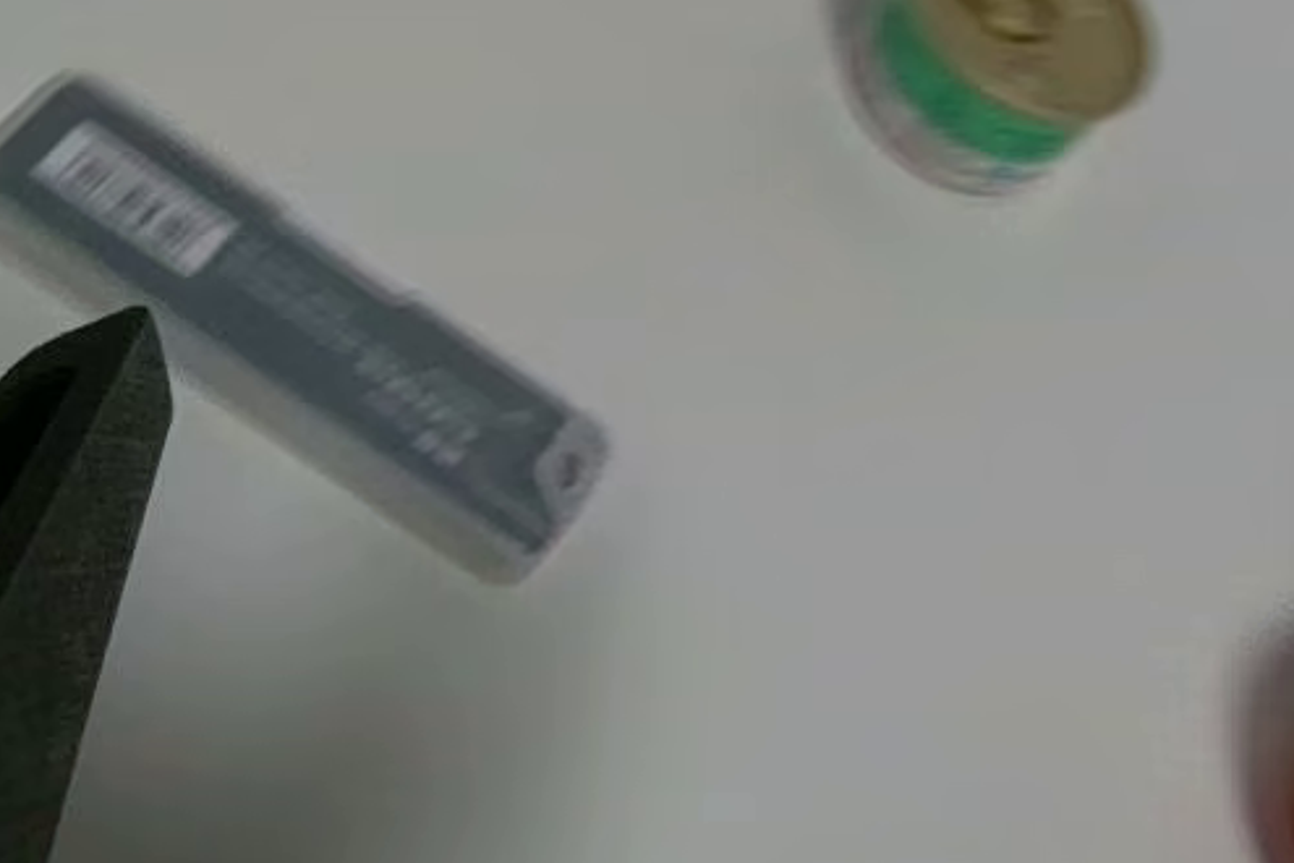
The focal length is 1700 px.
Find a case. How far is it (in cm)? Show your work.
Location: (278, 322)
Edge pixels: (225, 407), (332, 249)
Span in the image = √((332 - 225)² + (407 - 249)²) = 191 px
Actual span ≈ 3.5 cm
Depth = focal length · actual span / span in the image = 1700 · 3.5 / 191 = 31.2 cm
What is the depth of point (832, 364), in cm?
37.0
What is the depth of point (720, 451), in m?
0.35
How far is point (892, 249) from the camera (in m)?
0.39
